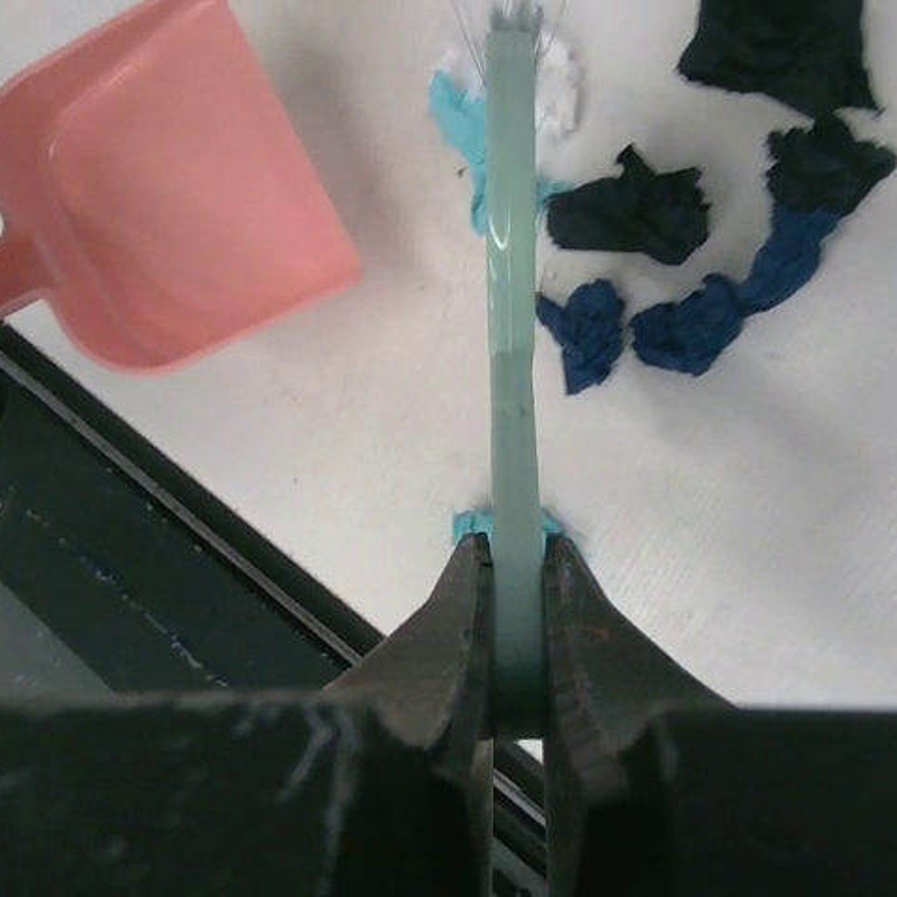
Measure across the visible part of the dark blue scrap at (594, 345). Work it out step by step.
Real size ≈ 4.2 cm
Endpoints: (573, 293), (607, 376)
Size in the image = √((607 - 573)² + (376 - 293)²) = 90 px
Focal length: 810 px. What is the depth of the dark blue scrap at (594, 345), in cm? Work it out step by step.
Depth = focal length × real size / size in the image = 810 × 4.2 / 90 = 37.8 cm
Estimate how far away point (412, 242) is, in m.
0.414
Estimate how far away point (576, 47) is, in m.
0.372
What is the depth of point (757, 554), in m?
0.364
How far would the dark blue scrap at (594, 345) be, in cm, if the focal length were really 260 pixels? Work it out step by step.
Depth = focal length × real size / size in the image = 260 × 4.2 / 90 = 12.1 cm
